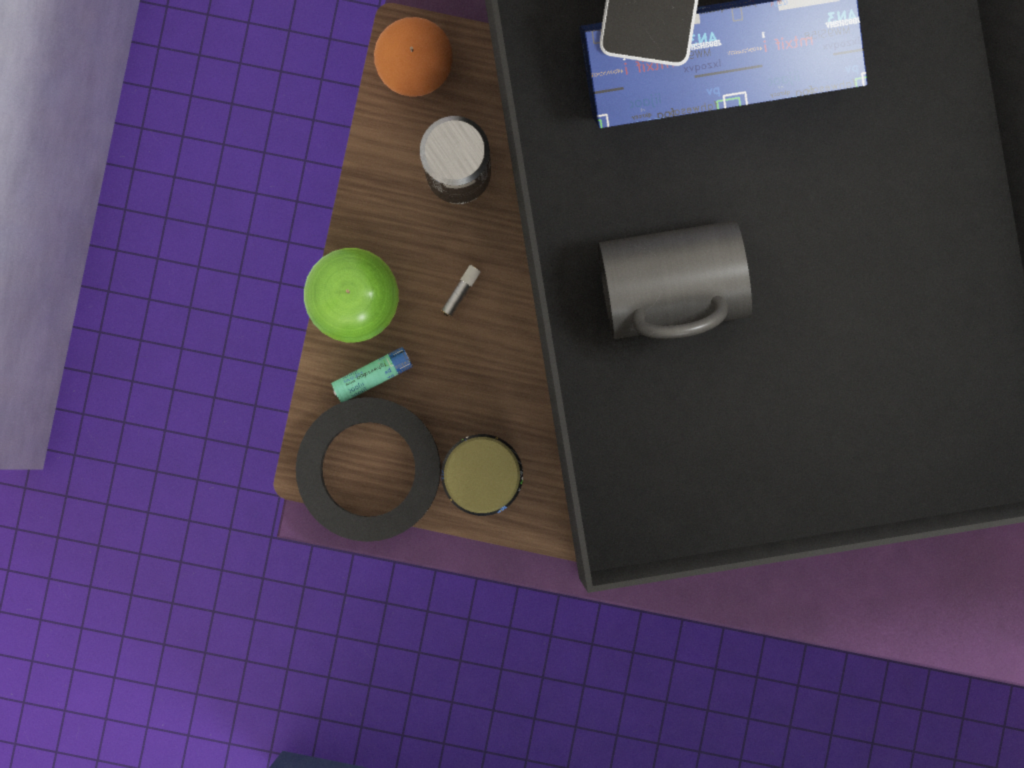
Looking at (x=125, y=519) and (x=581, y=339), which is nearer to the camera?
(x=581, y=339)

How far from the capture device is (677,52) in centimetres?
183.0

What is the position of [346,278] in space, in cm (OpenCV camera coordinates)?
(-13.0, -8.3, 185.0)

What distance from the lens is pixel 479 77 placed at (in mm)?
1924

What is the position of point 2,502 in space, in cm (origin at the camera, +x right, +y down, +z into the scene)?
(-56.1, 13.1, 260.1)

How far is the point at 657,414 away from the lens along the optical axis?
1912 mm

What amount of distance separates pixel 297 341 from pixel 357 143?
2.331 feet

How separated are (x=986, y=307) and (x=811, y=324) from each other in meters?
0.143

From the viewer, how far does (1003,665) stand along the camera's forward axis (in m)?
1.908

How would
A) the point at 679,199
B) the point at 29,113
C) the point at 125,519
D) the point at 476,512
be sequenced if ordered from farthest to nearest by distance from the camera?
1. the point at 125,519
2. the point at 29,113
3. the point at 679,199
4. the point at 476,512

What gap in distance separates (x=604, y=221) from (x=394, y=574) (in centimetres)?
78.9

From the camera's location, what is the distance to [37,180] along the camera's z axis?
7.523 ft

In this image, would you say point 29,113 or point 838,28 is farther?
point 29,113

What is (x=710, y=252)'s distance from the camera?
6.042ft

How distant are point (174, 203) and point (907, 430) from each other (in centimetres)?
101.5

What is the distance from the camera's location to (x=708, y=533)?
75.15 inches

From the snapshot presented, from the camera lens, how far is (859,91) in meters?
1.922

